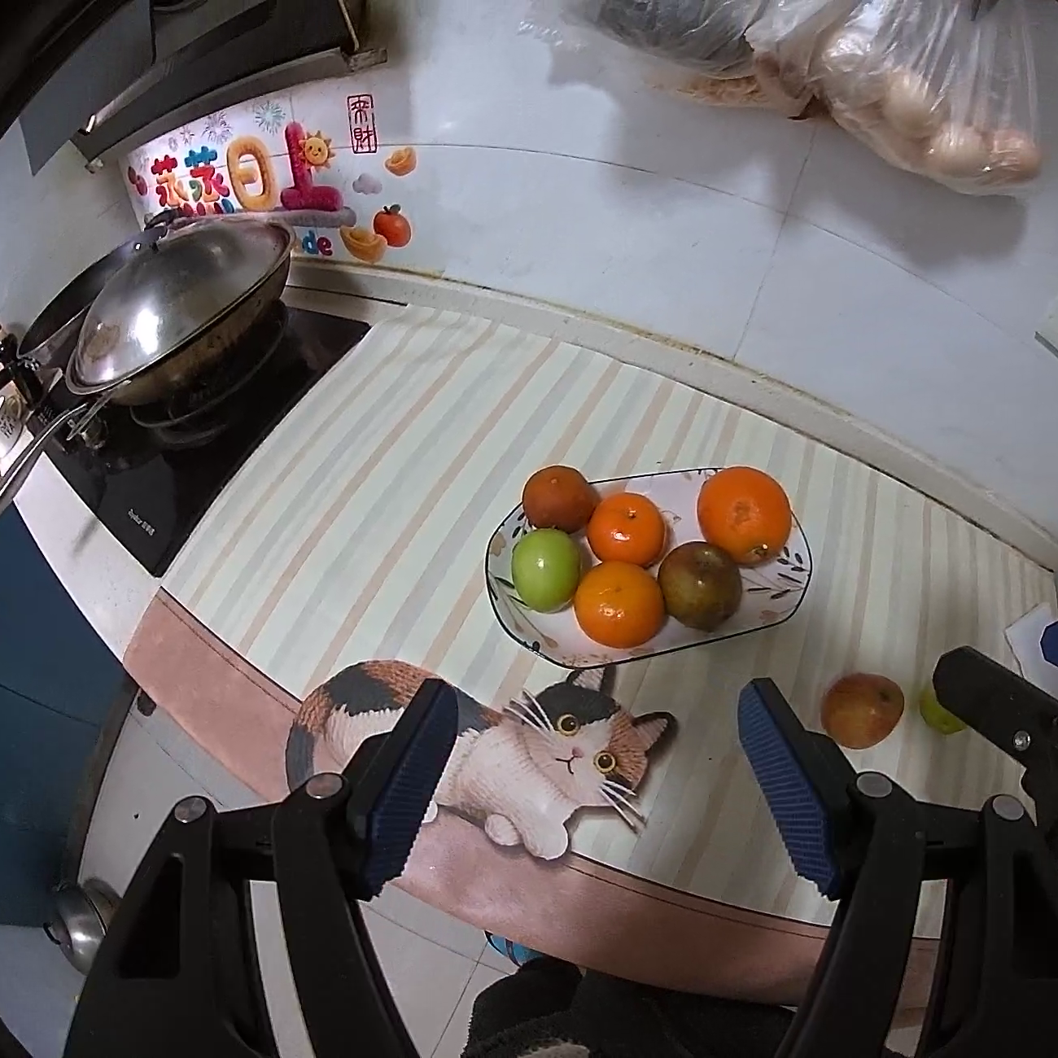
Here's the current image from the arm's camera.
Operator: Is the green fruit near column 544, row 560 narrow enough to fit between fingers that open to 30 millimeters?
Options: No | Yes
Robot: No
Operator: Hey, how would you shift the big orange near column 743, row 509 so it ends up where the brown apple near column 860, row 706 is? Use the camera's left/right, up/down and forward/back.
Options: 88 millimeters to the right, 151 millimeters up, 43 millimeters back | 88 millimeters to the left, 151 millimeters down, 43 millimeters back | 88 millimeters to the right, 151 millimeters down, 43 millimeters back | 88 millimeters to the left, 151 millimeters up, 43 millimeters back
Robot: 88 millimeters to the right, 151 millimeters down, 43 millimeters back
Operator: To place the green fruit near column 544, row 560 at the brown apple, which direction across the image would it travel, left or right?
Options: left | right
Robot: right
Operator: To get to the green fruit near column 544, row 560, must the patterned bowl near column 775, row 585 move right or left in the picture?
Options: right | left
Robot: left
